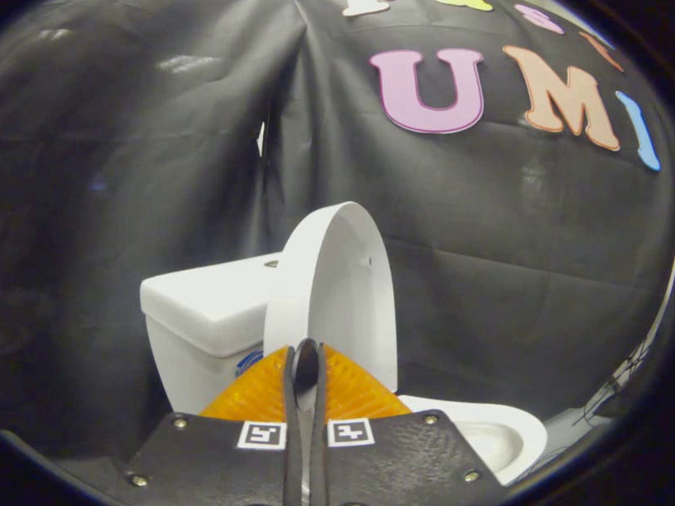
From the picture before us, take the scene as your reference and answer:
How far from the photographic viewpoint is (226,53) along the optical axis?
1.525ft

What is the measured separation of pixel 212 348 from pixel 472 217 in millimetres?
652

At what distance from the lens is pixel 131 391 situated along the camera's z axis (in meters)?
0.35

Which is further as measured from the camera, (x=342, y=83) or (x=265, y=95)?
(x=342, y=83)

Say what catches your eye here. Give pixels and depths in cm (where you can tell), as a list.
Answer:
- black cloth wall (103,186): 32.4 cm
- cistern (209,303): 17.4 cm
- toilet lid (340,294)

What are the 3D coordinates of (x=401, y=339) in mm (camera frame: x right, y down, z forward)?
(189, 282, 728)

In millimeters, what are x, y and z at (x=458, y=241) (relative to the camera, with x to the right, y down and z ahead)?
(310, -31, 641)

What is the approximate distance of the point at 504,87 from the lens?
496 millimetres

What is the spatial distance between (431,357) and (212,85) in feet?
3.24

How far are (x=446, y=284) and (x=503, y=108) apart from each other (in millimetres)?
578

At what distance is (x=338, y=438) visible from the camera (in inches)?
2.44

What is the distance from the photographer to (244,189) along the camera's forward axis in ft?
2.04

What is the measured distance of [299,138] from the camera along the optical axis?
2.292ft

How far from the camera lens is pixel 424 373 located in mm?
700

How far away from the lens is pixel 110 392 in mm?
310

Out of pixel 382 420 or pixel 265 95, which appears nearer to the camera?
pixel 382 420

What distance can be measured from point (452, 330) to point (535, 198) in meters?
0.45
